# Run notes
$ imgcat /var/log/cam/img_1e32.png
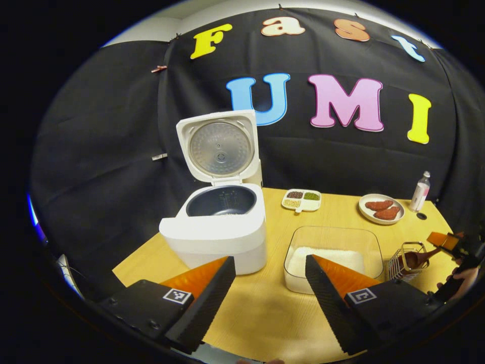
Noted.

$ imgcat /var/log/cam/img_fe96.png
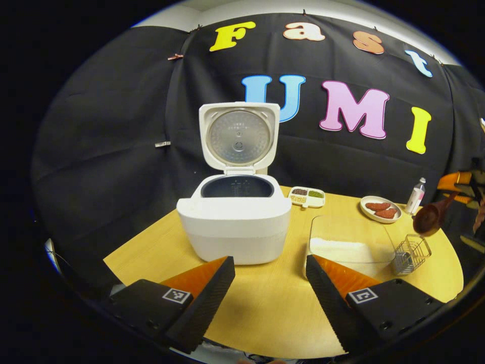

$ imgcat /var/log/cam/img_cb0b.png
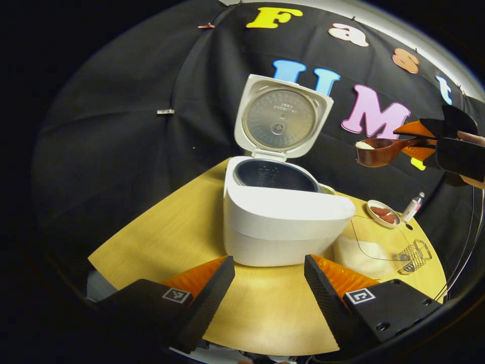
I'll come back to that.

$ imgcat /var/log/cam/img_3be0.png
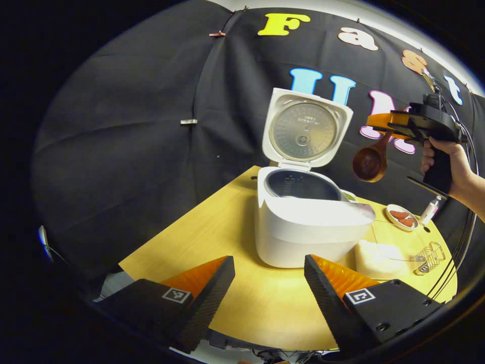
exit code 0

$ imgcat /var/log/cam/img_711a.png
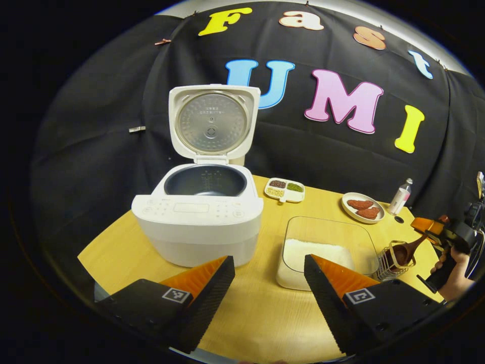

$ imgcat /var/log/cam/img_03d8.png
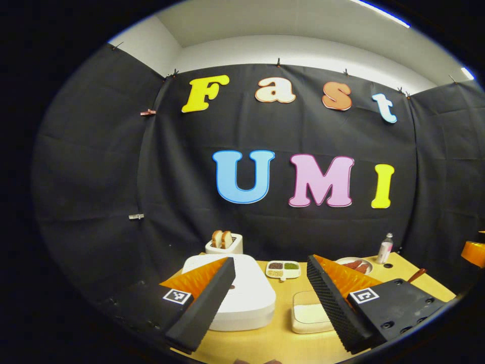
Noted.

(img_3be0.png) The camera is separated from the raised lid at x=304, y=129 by 16 in.
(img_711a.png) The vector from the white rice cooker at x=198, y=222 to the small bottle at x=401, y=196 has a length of 29 in.
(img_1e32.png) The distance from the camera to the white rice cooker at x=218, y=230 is 10 in.
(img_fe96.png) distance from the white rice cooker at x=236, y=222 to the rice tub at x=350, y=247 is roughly 13 in
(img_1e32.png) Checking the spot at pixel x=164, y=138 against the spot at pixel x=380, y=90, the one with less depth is the spot at pixel x=380, y=90.
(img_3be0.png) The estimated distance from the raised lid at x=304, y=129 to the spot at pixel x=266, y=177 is 8 in.
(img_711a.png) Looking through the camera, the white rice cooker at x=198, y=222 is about 8 in away.
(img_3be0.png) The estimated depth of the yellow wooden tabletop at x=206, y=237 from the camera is 15 in.
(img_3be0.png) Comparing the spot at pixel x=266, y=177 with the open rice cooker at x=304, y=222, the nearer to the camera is the open rice cooker at x=304, y=222.
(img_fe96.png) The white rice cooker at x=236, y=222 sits 10 in from the camera.
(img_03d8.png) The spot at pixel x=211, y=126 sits 34 in from the camera.
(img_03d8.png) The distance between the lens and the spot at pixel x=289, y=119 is 31 in.
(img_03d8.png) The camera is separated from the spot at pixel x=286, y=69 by 31 in.
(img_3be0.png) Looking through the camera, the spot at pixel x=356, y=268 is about 10 in away.
